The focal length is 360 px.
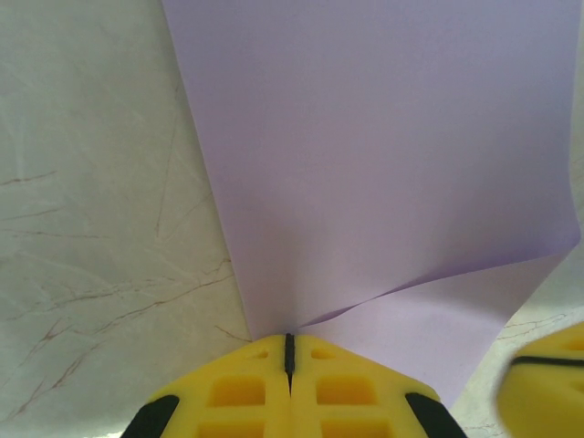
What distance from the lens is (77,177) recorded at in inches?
2.60

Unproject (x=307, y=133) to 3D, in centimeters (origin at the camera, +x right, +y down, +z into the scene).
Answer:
(0.4, -1.8, 7.7)

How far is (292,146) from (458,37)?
4.5cm

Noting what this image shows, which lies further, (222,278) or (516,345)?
(516,345)

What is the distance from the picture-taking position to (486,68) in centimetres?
8.5

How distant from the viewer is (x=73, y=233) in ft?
0.23

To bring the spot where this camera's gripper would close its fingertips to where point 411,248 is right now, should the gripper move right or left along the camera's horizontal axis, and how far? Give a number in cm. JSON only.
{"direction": "right", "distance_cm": 3.2}

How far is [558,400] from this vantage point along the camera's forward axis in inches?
2.64

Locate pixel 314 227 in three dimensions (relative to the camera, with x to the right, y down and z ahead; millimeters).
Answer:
(6, 2, 84)

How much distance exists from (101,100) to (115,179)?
0.01 meters

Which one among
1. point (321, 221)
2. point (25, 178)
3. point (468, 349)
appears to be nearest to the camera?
point (25, 178)

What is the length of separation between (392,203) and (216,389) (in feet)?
0.19

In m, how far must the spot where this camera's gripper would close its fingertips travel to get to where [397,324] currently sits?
0.03

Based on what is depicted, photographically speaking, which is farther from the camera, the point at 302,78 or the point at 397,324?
the point at 397,324

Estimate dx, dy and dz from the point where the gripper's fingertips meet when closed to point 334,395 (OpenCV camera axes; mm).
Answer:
(9, 0, -21)

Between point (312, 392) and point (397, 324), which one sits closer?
point (312, 392)

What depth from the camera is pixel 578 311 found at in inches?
5.01

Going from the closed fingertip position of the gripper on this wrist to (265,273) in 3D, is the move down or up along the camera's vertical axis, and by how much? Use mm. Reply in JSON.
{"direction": "up", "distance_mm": 23}

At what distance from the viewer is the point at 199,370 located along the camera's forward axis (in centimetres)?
7.1

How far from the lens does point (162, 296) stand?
7.8 cm

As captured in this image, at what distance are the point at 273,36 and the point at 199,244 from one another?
0.146ft

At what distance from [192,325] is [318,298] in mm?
31

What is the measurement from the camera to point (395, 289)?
9.8 cm

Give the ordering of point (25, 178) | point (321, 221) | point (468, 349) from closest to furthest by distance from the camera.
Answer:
point (25, 178) < point (321, 221) < point (468, 349)

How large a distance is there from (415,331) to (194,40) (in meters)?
0.09

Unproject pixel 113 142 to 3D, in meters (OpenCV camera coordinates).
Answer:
(-0.032, -0.014, 0.066)

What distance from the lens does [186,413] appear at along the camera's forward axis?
57 mm
